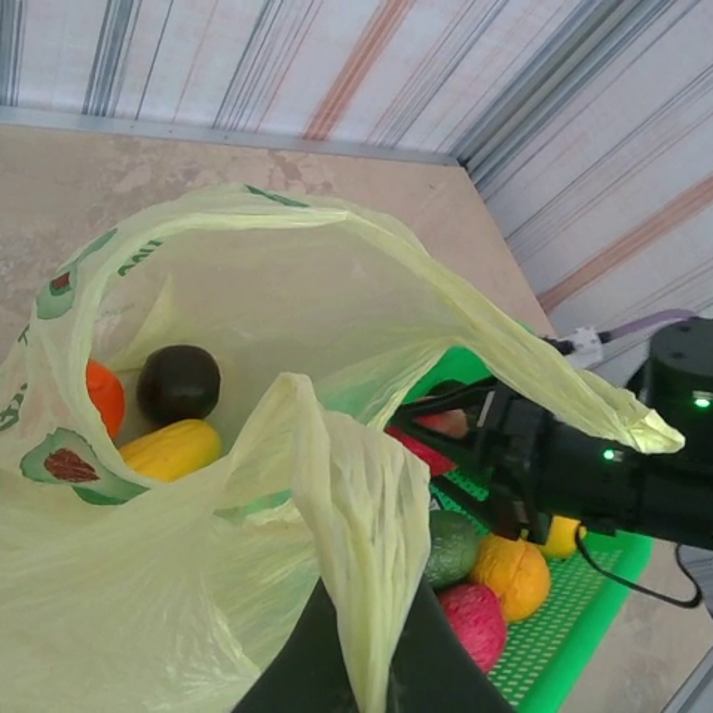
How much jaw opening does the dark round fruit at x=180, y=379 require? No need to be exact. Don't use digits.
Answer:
six centimetres
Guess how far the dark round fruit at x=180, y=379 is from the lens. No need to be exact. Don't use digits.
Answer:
forty centimetres
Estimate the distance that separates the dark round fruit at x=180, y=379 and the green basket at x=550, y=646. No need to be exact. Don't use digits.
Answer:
thirty-four centimetres
